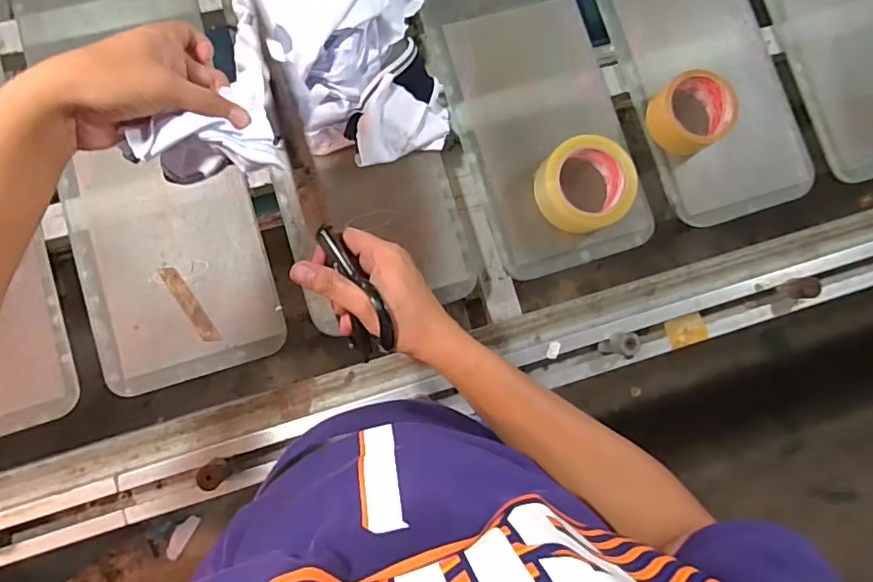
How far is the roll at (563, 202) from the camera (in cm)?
65.9
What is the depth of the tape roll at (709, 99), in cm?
67.8
